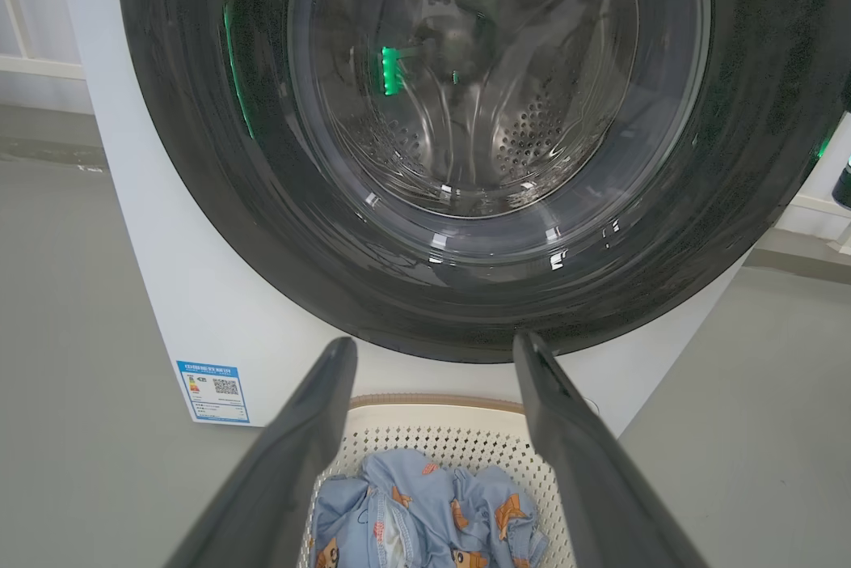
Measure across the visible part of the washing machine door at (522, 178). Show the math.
Actual size ~ 46.0 cm
Opposite edges: (182, 178), (804, 178)
Size in pixels = 804 - 182 = 622 px
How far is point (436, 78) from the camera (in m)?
0.325
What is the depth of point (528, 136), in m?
0.356
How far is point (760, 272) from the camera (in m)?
1.236
